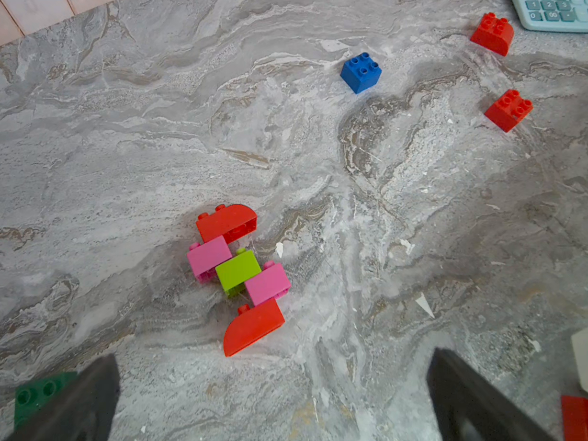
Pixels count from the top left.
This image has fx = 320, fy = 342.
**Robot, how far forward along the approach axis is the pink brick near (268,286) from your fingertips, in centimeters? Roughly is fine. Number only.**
12

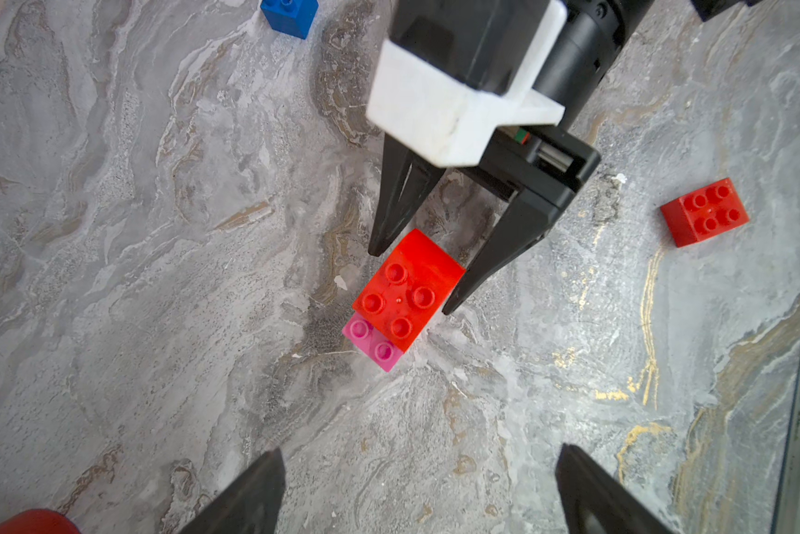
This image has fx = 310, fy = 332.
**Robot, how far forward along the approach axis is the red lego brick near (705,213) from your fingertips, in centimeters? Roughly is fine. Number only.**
15

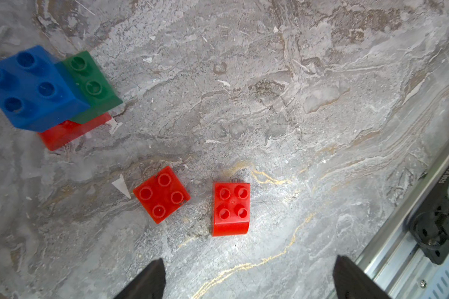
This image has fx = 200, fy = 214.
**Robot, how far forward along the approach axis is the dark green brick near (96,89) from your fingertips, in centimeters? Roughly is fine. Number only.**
7

